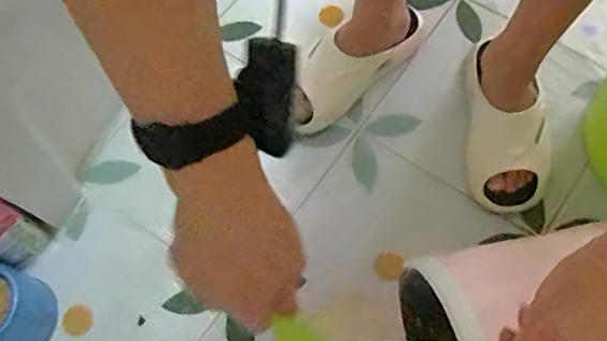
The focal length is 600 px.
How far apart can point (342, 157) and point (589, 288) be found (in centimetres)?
60.6

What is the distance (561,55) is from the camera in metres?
0.925

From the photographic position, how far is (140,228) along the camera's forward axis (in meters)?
0.841

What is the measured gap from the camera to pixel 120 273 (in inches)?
31.85

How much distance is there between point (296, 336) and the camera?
0.468 metres

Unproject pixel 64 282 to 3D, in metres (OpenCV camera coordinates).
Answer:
(-0.318, 0.148, 0.790)

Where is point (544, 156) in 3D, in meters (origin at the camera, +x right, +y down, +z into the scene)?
(0.325, -0.019, 0.813)

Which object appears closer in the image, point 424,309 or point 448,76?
point 424,309

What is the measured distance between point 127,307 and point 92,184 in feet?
0.617

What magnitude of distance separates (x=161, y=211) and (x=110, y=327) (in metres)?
0.174

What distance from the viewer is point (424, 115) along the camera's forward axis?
916 mm

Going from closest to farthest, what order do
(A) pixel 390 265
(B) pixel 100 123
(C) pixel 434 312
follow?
(C) pixel 434 312, (A) pixel 390 265, (B) pixel 100 123

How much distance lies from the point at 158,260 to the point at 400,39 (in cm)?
47.1

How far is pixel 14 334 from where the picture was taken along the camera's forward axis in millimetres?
727

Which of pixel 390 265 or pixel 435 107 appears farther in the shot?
pixel 435 107

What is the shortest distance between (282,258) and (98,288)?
19.14 inches

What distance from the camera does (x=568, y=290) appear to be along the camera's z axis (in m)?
0.307

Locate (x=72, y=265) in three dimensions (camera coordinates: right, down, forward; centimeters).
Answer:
(-31.2, 12.8, 80.5)

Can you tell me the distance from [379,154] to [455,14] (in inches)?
10.38

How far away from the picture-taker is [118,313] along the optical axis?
2.557 ft

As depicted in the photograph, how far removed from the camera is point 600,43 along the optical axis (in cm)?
90.9

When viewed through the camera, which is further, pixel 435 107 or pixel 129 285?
pixel 435 107

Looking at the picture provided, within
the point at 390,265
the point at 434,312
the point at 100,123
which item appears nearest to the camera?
the point at 434,312
